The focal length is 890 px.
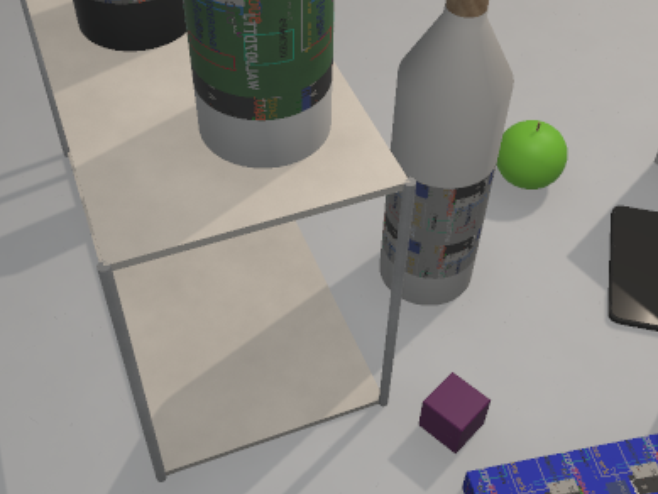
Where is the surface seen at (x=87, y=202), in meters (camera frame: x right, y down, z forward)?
(-0.147, -0.027, 0.541)

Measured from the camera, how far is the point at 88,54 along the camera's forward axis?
635 mm

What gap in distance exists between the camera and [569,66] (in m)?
1.060

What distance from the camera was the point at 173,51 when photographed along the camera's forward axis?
0.639 m

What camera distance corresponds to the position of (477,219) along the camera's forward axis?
757mm

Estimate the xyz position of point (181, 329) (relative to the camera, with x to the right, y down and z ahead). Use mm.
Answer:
(-132, 73, 797)

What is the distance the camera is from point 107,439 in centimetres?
73.2

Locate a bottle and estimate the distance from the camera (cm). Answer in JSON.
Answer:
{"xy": [447, 144], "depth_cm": 67.4}

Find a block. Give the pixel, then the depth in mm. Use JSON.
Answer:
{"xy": [454, 411], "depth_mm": 710}

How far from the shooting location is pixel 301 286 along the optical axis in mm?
830

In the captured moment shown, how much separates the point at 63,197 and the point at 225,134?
1.364ft

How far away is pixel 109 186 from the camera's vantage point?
1.805 ft

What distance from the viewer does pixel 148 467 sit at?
716 mm
